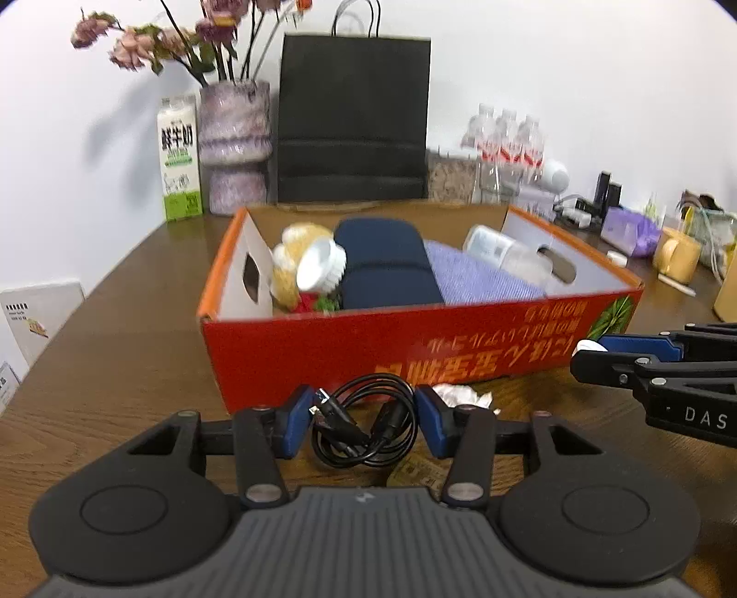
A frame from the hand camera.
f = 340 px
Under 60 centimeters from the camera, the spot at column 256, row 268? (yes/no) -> yes
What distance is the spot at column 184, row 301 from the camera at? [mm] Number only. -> 308
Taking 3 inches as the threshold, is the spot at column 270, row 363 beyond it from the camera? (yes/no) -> yes
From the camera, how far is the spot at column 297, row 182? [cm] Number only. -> 55.3
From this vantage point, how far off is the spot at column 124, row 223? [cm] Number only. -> 62.8
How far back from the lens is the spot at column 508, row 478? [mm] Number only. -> 161
